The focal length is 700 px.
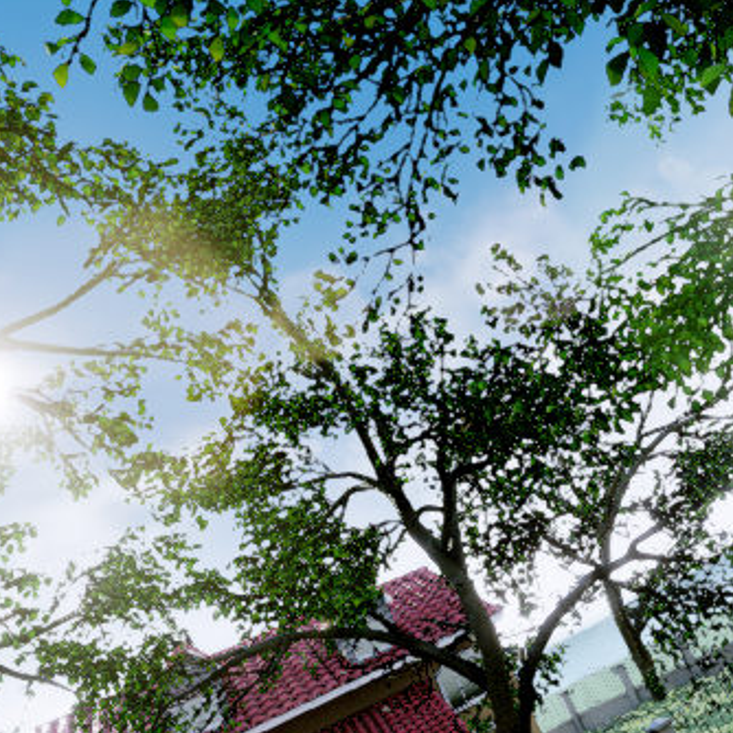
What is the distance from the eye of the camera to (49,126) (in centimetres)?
896

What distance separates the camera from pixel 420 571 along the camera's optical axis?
105 ft

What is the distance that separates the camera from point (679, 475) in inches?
644

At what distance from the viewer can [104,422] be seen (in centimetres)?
1342

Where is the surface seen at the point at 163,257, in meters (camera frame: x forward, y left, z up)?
(11.79, 3.35, 1.90)

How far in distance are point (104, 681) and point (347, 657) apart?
10.7m

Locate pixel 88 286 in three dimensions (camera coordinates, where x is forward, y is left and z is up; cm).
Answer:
(1231, 474, 148)

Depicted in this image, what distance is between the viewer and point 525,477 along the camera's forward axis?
529 inches

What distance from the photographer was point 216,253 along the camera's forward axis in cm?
1317

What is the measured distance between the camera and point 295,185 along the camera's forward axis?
736 centimetres

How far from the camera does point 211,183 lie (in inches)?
508

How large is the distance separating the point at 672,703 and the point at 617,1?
38.4m

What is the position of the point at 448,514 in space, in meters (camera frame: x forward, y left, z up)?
(14.33, -1.69, -2.84)

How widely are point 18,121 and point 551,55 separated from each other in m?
7.51

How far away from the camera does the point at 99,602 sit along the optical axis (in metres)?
15.4
